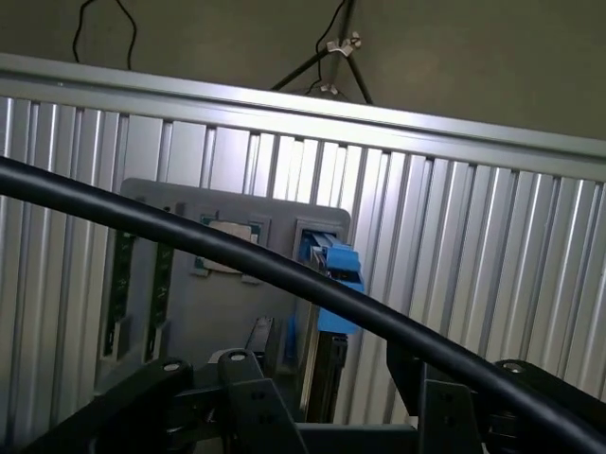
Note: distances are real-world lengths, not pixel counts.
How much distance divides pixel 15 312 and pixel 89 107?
7.94 inches

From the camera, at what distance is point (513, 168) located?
340mm

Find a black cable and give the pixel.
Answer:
(285,274)

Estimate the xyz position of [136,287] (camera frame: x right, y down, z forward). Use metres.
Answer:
(-0.150, 0.051, 0.335)

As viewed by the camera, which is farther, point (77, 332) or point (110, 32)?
point (110, 32)

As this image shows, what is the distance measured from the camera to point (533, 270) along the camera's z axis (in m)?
0.35

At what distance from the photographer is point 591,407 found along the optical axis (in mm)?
84

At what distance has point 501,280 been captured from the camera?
346 millimetres

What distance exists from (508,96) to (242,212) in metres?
1.19

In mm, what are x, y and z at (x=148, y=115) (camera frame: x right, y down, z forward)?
(-137, -103, 329)

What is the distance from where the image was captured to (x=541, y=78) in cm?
118.2

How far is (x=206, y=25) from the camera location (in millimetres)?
1144

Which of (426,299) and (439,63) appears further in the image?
(439,63)

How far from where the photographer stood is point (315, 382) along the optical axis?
0.19 metres

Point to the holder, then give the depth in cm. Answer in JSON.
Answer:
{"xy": [238, 313], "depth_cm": 33.7}

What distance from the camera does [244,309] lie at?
0.34 m

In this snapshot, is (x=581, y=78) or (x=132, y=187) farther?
(x=581, y=78)

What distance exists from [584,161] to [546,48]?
44.01 inches

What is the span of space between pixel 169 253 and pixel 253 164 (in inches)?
4.26
